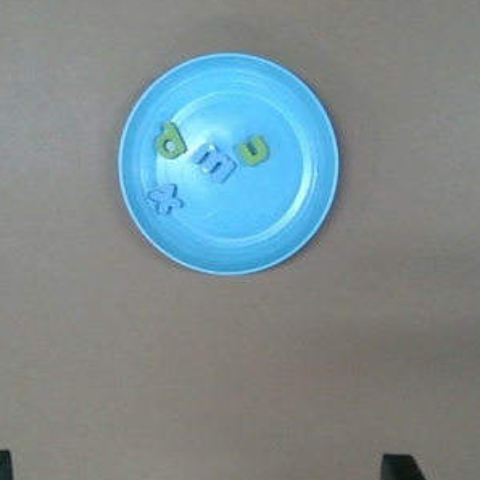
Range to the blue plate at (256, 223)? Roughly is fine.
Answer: About 59 cm
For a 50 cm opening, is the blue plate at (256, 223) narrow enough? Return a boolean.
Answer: True
